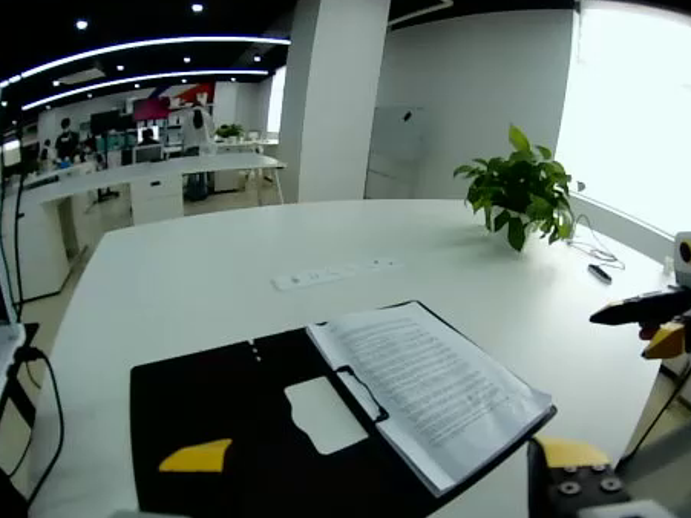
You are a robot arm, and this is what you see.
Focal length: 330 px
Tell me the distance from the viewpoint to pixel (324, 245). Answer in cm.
It's roughly 80.7 centimeters from the lens.
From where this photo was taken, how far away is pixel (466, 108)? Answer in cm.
Pixel (466, 108) sits about 271.2 centimeters away.
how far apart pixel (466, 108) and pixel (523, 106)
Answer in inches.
Just about 24.0 inches.
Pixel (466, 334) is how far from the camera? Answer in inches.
Depth: 19.1 inches.
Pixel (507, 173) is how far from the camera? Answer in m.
It's 0.865 meters away.
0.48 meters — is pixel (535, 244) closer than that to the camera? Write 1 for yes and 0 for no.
0
